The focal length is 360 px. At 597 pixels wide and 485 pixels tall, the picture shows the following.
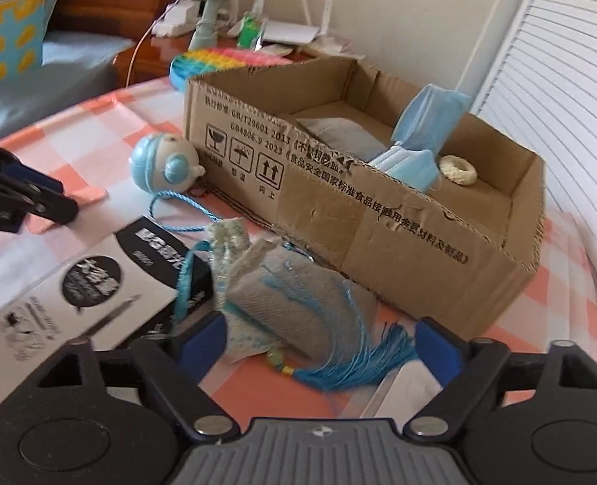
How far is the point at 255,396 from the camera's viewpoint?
6.65 inches

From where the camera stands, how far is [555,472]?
0.125 feet

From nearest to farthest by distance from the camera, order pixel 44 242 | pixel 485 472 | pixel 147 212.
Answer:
1. pixel 485 472
2. pixel 44 242
3. pixel 147 212

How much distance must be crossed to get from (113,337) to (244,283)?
7.1 cm

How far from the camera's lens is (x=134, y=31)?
0.706 meters

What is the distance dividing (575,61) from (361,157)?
523 millimetres

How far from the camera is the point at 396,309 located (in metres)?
0.228

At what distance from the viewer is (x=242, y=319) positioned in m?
0.180

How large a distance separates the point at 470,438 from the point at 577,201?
0.531m

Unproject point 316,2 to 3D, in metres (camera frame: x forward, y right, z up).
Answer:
(0.814, 0.039, 0.633)

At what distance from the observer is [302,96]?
0.364 metres

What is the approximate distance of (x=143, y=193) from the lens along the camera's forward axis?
0.255 meters

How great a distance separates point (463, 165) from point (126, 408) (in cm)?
38.8

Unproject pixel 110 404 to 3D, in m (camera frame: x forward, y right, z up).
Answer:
(0.059, -0.037, -0.031)

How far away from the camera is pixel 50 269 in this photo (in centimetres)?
18.8

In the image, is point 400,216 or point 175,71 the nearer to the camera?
point 400,216

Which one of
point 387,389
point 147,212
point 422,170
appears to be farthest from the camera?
point 422,170

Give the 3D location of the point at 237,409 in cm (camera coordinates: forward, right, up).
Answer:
(16.2, -3.0, -8.0)

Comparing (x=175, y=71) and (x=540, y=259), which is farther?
(x=175, y=71)

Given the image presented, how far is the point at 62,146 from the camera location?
0.272m

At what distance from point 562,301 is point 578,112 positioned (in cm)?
37.9

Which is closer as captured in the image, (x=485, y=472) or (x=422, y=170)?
(x=485, y=472)

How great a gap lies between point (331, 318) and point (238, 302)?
4.9 centimetres
